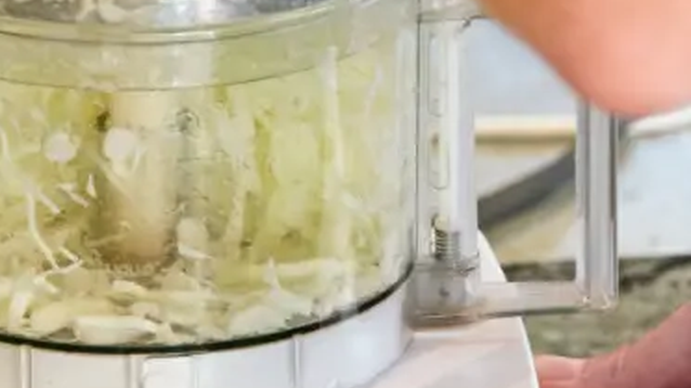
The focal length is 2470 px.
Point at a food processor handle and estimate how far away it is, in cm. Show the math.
Location: (457, 201)
Endpoints: (420, 23), (547, 312)
Apparent size = √((547 − 420)² + (312 − 23)²) = 316 px
True size ≈ 11.1 cm
Depth = focal length × true size / apparent size = 2470 × 11.1 / 316 = 86.8 cm
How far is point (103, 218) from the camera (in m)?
0.81
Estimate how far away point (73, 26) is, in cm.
79.9
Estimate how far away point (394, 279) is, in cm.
85.8
